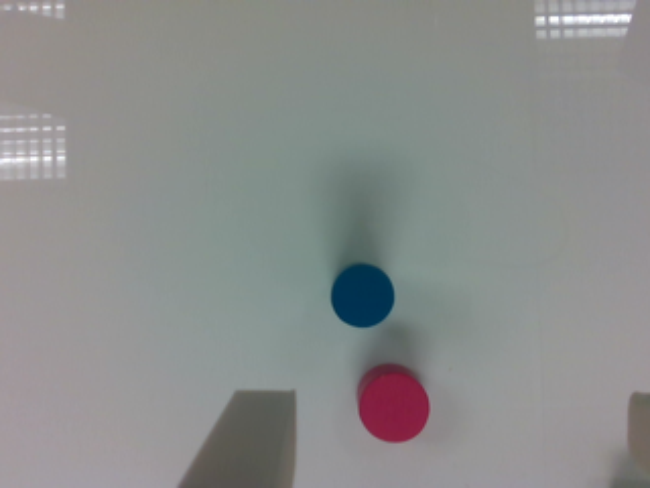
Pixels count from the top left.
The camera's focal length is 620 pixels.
closer to viewer the blue cylinder at 364,295 vs point 9,21 - The blue cylinder at 364,295
point 514,279 camera range - 0.336 meters
deeper of point 382,295 and point 368,181 - Point 368,181
point 456,68 distance from lens - 0.337 meters
range to point 445,242 - 0.337 meters
measured depth of point 378,149 - 0.338 meters
